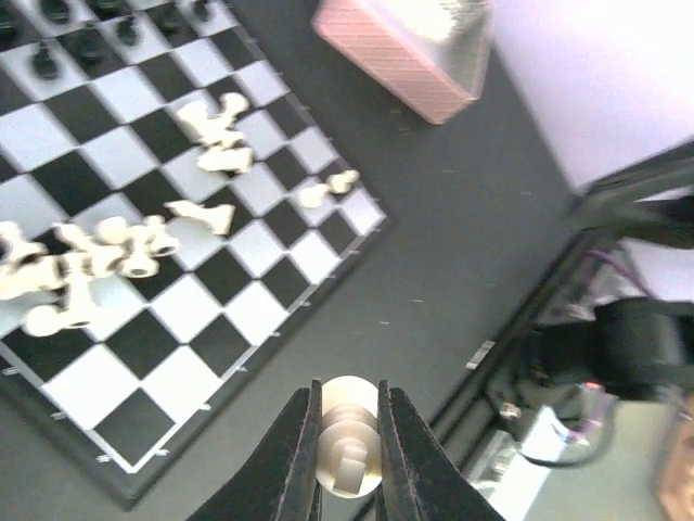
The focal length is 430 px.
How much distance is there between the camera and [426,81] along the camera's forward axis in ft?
1.370

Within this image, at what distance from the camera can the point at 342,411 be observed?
3.72 inches

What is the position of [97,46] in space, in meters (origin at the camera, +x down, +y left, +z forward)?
(-0.136, 0.158, 0.263)

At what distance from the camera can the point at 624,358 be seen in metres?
0.348

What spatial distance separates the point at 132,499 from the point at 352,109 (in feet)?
1.133

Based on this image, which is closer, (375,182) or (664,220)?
(664,220)

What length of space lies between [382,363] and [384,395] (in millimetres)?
273

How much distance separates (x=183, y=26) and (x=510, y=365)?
40.9 centimetres

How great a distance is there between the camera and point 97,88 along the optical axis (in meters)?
0.260

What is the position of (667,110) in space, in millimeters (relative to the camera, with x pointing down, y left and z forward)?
(-196, -407, 536)

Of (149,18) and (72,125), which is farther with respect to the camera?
(149,18)

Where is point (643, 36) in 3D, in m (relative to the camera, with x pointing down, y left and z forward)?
(-0.280, -0.363, 0.518)

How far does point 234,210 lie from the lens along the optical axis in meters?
0.291

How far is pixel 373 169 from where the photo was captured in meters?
0.396

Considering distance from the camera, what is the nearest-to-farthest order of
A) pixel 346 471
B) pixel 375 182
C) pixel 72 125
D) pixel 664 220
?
pixel 346 471
pixel 664 220
pixel 72 125
pixel 375 182

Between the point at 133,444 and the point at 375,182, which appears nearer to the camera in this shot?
the point at 133,444

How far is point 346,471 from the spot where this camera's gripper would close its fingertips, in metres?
0.017

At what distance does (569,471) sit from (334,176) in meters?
0.402

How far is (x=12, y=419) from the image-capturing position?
213 mm

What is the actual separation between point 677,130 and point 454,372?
44.8 centimetres

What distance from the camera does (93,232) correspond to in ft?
0.788

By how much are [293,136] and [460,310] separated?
0.745 feet

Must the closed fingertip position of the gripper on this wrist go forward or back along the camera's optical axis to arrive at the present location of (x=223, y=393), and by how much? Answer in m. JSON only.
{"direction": "forward", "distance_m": 0.164}

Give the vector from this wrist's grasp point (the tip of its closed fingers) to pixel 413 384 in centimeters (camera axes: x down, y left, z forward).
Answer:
(7.0, -5.5, 26.7)

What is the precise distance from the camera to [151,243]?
0.809 ft

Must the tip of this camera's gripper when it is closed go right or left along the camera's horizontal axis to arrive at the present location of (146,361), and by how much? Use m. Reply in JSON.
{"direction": "left", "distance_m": 0.115}

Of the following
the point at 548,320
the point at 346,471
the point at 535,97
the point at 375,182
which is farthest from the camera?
the point at 535,97
